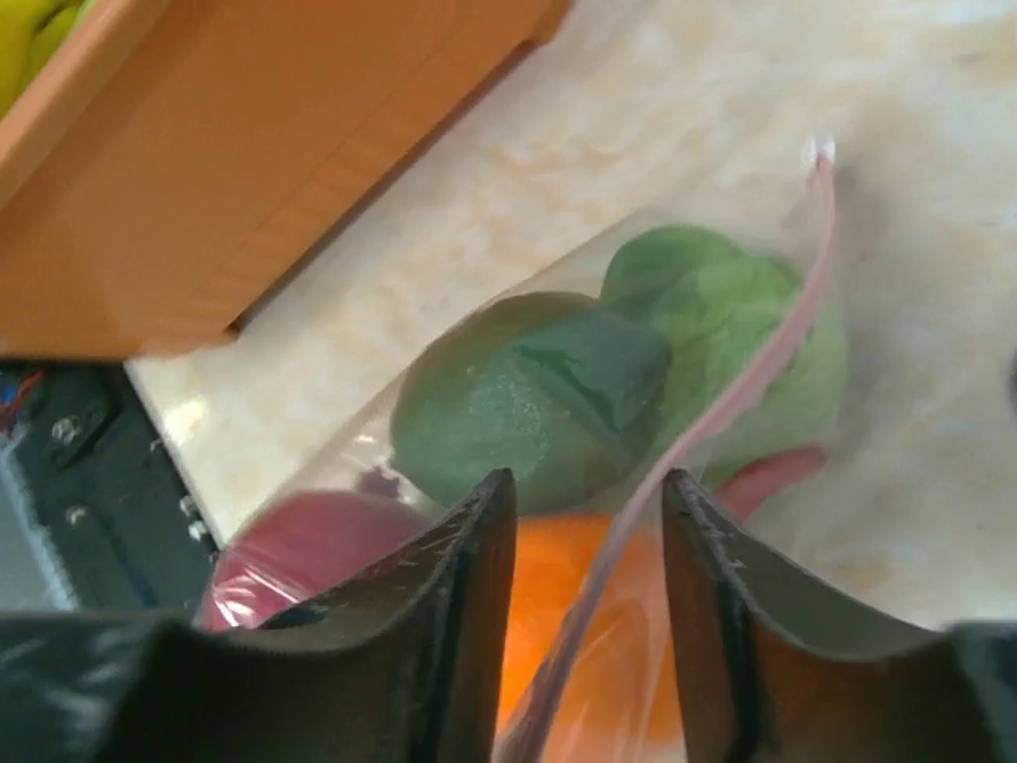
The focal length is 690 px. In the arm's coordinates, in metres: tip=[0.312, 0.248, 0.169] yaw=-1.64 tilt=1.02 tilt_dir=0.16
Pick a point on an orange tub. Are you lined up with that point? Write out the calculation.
Orange tub: at (216, 118)
Where the gripper would land if lowered vertically: (722, 472)
Gap right in the image ≈ -0.161 m
Gap up in the image ≈ 0.129 m
Image right, in the arm's axes = (cos(yaw), sin(yaw)) = (cos(-1.64), sin(-1.64)) = (-0.069, -0.998)
Image up, in the arm's axes = (-sin(yaw), cos(yaw)) = (0.998, -0.069)
Move = gap right × image right + gap up × image up = -0.161 × (-0.069, -0.998) + 0.129 × (0.998, -0.069) = (0.140, 0.152) m
Target = tip + move = (0.312, 0.248) + (0.140, 0.152) = (0.452, 0.400) m
Distance to move = √(0.140² + 0.152²) = 0.207 m
Lined up (within 0.02 m)? 0.207 ≥ 0.02, so no
